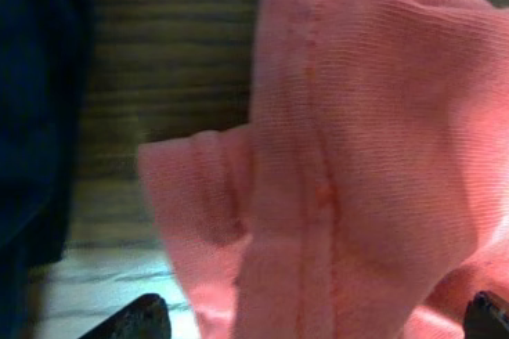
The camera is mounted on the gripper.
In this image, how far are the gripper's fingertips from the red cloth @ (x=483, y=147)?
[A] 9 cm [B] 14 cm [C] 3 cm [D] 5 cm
D
